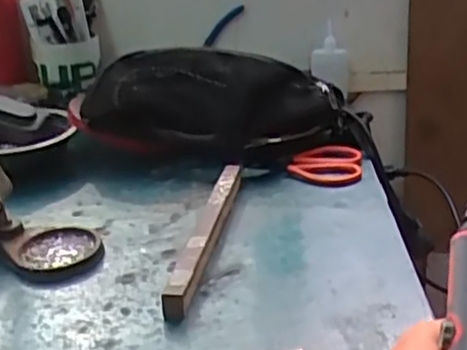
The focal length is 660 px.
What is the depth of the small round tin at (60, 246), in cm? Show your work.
Endpoints: (17, 252), (101, 243)
Physical size ≈ 6.9 cm
Size in the image = sqrt((101 - 17)^2 + (252 - 243)^2) = 84 px
Distance = focal length * physical size / size in the image = 660 * 6.9 / 84 = 54.2 cm
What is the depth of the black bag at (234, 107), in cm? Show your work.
Endpoints: (80, 103), (355, 141)
Physical size ≈ 28.3 cm
Size in the image = sqrt((355 - 80)^2 + (141 - 103)^2) = 278 px
Distance = focal length * physical size / size in the image = 660 * 28.3 / 278 = 67.2 cm
